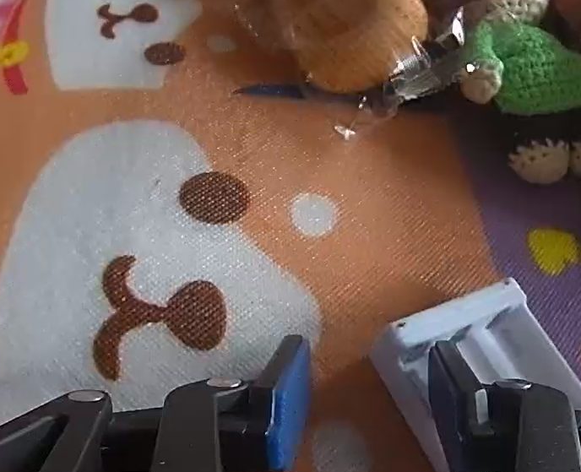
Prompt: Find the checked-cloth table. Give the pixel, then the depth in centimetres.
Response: I can't find the checked-cloth table in this picture.

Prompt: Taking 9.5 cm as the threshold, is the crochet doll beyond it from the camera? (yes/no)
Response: Yes.

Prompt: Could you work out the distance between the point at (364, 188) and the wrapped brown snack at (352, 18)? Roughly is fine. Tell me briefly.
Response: Just about 6 cm.

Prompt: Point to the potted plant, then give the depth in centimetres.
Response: No potted plant in view, so I can't say.

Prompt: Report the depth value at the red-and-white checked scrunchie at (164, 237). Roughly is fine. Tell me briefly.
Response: I don't see a red-and-white checked scrunchie.

